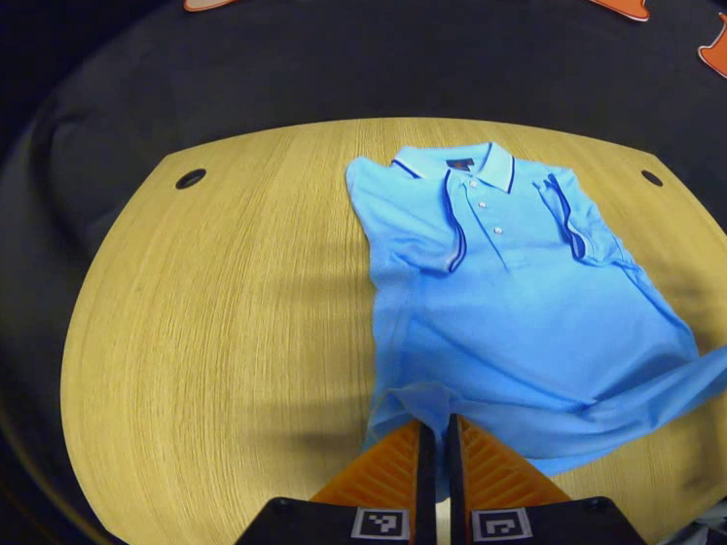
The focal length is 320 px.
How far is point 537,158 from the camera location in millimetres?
429

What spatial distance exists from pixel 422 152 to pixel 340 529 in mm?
470

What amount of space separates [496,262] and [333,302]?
0.161m

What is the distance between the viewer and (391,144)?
1.514 feet

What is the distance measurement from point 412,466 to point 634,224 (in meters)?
0.459

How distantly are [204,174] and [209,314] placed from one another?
326 millimetres

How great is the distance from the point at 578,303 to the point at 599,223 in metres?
0.150

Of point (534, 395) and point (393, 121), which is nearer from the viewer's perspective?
point (534, 395)

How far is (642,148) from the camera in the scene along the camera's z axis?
48.9 centimetres

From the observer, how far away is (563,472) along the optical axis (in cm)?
14.9

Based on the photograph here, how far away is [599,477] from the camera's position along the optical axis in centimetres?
13.7

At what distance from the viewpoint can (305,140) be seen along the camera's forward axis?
0.494 m

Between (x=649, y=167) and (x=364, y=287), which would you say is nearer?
(x=364, y=287)

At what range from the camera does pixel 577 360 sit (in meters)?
0.204

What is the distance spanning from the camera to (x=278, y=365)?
242 mm

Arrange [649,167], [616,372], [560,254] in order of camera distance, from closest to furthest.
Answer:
[616,372], [560,254], [649,167]

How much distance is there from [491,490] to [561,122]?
720 mm

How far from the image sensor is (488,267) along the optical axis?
0.908ft

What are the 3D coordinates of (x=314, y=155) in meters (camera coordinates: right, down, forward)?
(-0.085, -0.207, 0.455)

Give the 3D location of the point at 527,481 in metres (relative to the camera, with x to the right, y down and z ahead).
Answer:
(0.050, 0.079, 0.070)

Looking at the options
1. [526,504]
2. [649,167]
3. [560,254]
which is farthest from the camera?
[649,167]

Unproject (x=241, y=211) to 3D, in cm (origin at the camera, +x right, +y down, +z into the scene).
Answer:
(-16.2, -9.1, 38.0)

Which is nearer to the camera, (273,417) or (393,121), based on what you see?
(273,417)
